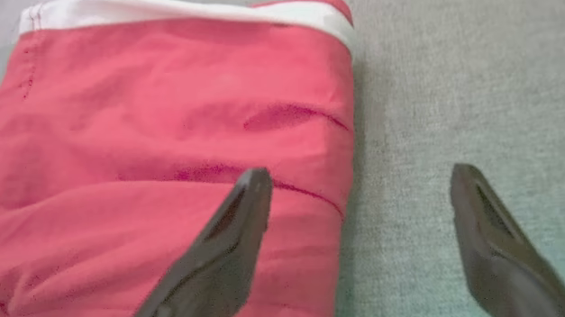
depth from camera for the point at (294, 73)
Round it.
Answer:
0.16 meters
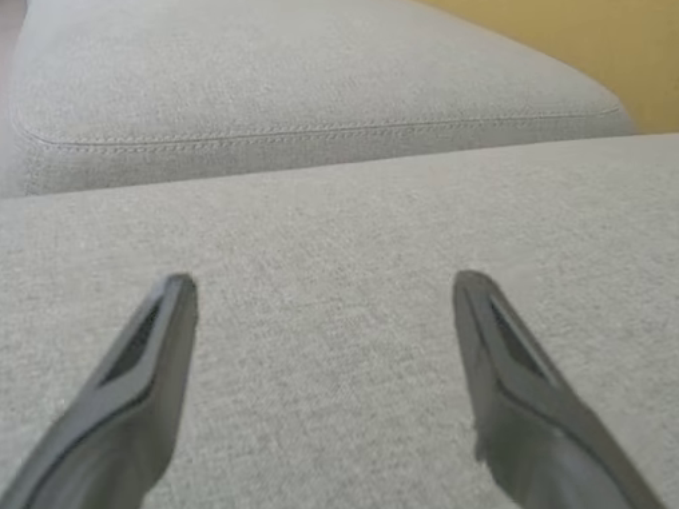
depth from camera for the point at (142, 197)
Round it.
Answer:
0.27 meters
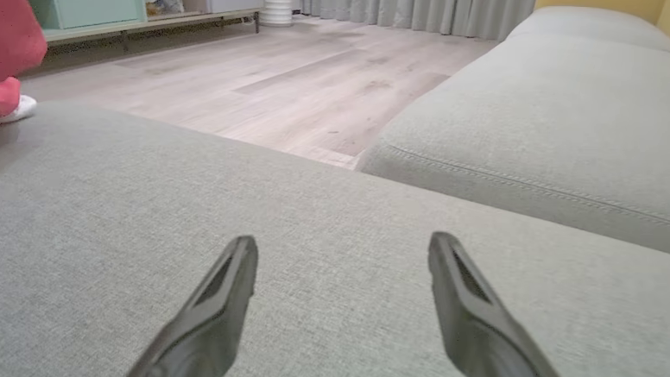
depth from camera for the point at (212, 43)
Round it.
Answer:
2.63 meters
